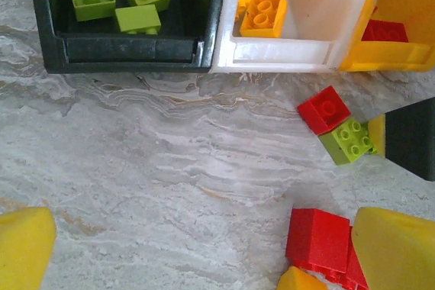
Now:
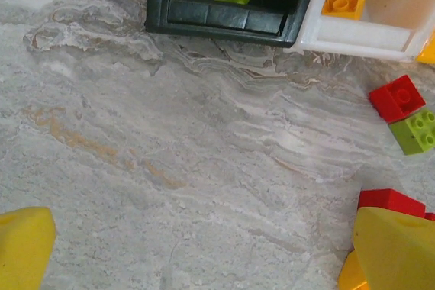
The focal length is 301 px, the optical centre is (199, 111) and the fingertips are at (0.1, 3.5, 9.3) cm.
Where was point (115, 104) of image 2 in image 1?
[24, 153]
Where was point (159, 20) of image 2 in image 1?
[58, 62]
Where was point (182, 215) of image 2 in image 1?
[104, 262]
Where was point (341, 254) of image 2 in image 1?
[274, 276]
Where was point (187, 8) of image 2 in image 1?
[87, 45]
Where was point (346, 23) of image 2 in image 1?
[263, 41]
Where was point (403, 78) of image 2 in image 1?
[327, 89]
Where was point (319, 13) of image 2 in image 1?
[231, 35]
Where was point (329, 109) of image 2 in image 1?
[257, 128]
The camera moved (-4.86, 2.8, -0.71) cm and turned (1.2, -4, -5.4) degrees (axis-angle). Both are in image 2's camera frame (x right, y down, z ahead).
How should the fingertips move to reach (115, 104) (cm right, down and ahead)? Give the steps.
Same point in image 1: (24, 153)
Lens distortion: small
With the camera's turn undone = (24, 153) rotated by (-1.2, 4, 5.4) degrees = (47, 143)
Shift in x = 47 - 115 = -68 px
Pixels from centre = 47 - 199 = -152 px
Depth = (focal length * move right - pixels from centre * move ahead) / shift = (301 * (-4.86) - (-152) * (-0.71)) / (-68) = (-1462.86 - 107.92) / (-68) = -1570.78 / (-68) = 23.1 cm
Right of the camera = (x - centre x) * depth / focal length = (115 - 199) * 23.1 / 301 = -6.4 cm
Down from the camera = (y - centre y) * depth / focal length = (104 - 111) * 23.1 / 301 = -0.5 cm
From the fingertips = (right, down, depth) - fingertips = (-6.4, -0.5, 23.1) - (0.1, 3.5, 9.3) = (-6.5, -4.0, 13.8) cm
Between the fingers? no
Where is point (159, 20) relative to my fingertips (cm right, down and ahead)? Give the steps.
Same point in image 1: (58, 62)
Lens distortion: small
With the camera's turn undone = (58, 62) rotated by (-1.2, 4, 5.4) degrees = (88, 58)
Shift in x = 88 - 159 = -71 px
Pixels from centre = 88 - 199 = -111 px
Depth = (focal length * move right - pixels from centre * move ahead) / shift = (301 * (-4.86) - (-111) * (-0.71)) / (-71) = (-1462.86 - 78.81) / (-71) = -1541.67 / (-71) = 21.7 cm
Right of the camera = (x - centre x) * depth / focal length = (159 - 199) * 21.7 / 301 = -2.9 cm
Down from the camera = (y - centre y) * depth / focal length = (20 - 111) * 21.7 / 301 = -6.6 cm
From the fingertips = (right, down, depth) - fingertips = (-2.9, -6.6, 21.7) - (0.1, 3.5, 9.3) = (-3.0, -10.1, 12.4) cm
Between the fingers? no
